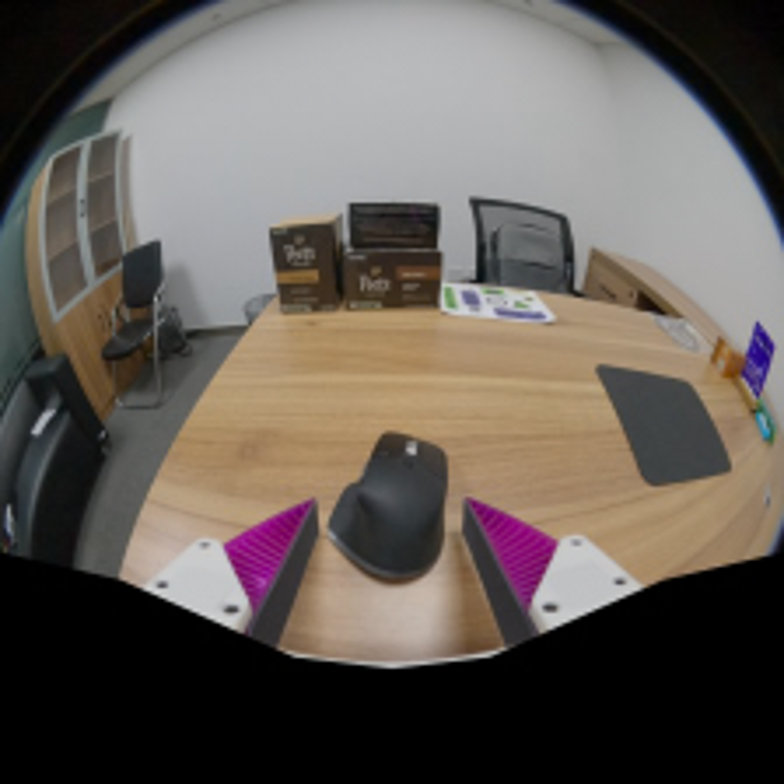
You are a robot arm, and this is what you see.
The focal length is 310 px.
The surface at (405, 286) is 4 centimeters above the work surface.
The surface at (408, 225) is 13 centimeters above the work surface.
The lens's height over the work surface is 21 centimeters.
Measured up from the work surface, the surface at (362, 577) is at 0 centimeters.
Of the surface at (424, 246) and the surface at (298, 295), the surface at (424, 246) is higher.
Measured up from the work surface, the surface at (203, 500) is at 0 centimeters.
